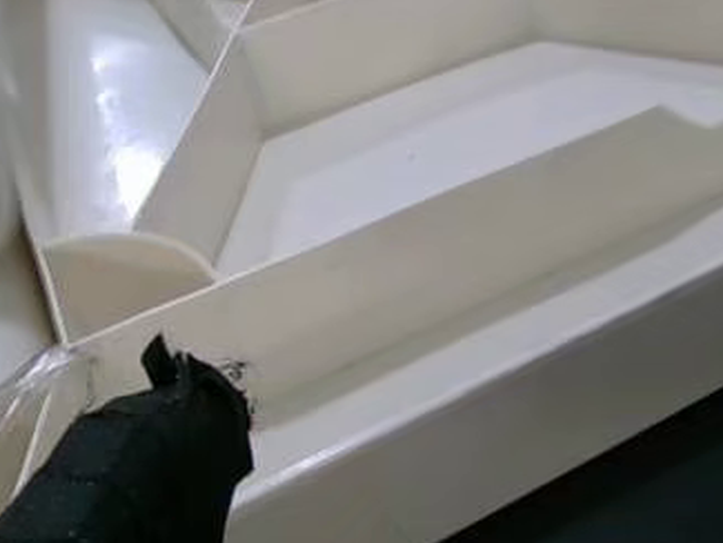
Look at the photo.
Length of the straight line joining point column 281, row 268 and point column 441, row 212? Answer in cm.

3.2 cm.

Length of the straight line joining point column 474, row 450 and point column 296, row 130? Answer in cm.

14.6 cm.

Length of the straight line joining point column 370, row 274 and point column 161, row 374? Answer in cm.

7.4 cm.

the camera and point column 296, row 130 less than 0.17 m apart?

No.

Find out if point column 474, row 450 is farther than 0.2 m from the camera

No.

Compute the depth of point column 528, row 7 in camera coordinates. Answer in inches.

10.8 in.

